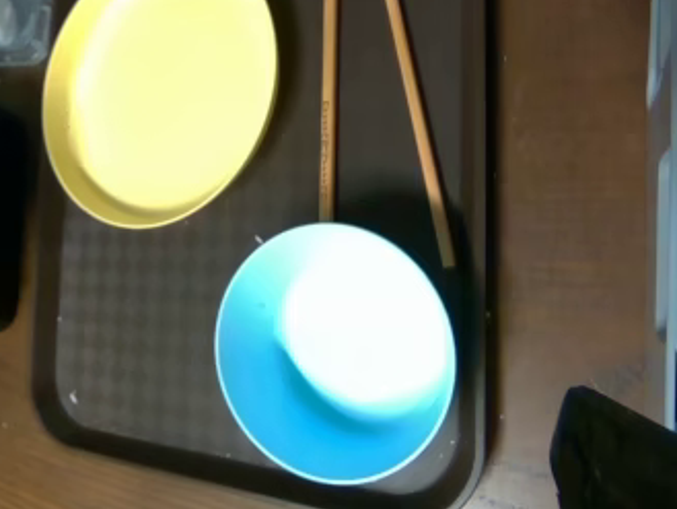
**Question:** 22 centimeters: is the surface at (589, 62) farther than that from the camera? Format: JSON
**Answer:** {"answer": true}

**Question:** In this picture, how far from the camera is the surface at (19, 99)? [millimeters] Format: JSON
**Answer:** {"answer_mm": 471}

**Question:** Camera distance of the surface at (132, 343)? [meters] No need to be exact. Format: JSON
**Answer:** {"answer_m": 0.42}

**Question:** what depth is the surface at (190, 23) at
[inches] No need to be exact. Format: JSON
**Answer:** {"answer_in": 16}

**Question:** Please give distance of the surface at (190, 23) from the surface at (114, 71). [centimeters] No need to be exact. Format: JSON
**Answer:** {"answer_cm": 7}

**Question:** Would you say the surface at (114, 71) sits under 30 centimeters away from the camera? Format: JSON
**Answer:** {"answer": false}

